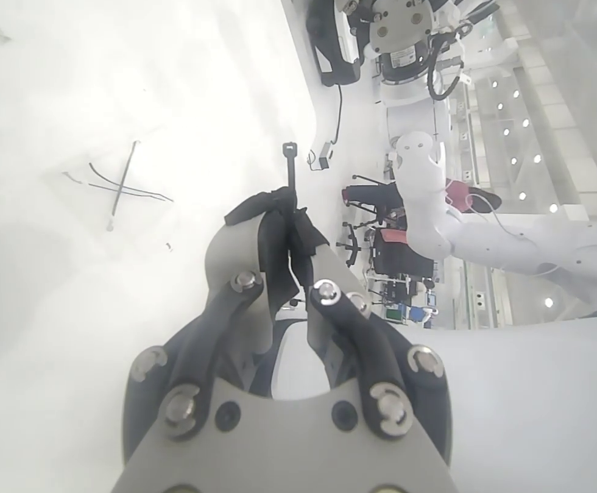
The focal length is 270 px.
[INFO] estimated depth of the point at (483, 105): 5.16 m
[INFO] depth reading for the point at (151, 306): 0.30 m
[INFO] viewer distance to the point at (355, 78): 2.33 m
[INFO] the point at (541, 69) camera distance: 4.73 m
